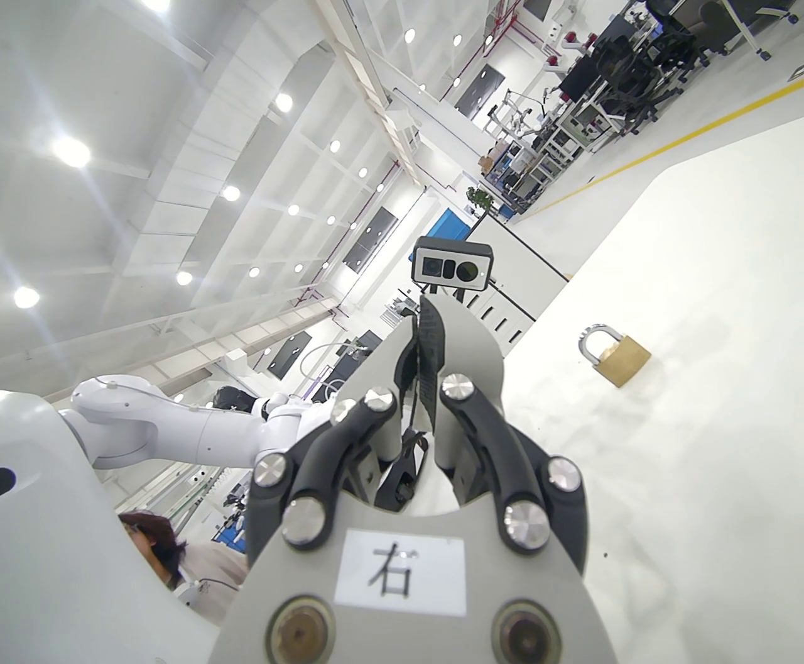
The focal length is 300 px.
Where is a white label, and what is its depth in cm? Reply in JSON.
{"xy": [386, 570], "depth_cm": 5.5}
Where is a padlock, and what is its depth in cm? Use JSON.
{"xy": [618, 363], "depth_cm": 28.8}
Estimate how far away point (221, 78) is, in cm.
287.0
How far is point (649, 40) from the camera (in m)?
3.52
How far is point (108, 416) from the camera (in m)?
0.41
